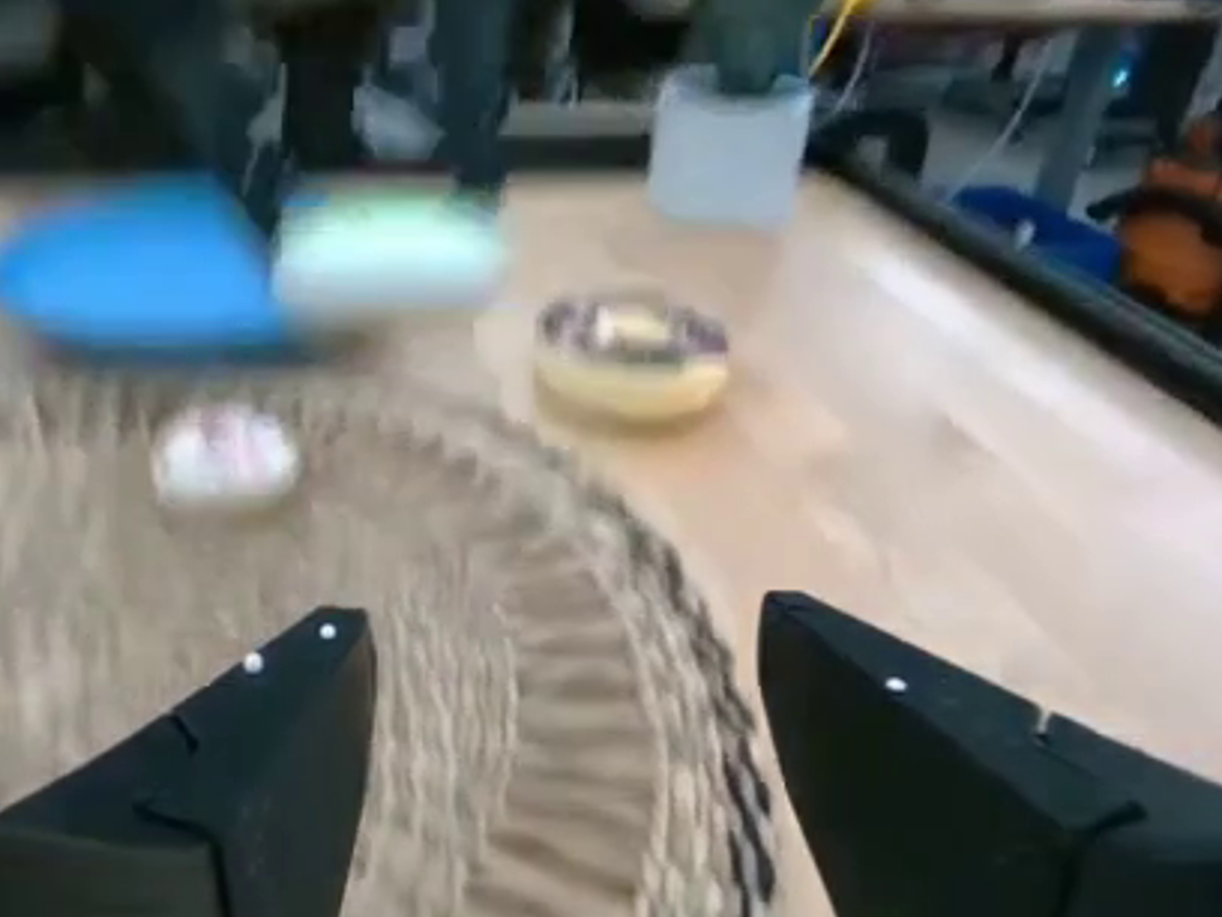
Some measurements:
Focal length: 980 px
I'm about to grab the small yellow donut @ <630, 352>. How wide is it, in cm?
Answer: 7.7 cm
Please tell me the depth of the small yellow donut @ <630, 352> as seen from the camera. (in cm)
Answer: 39.2 cm
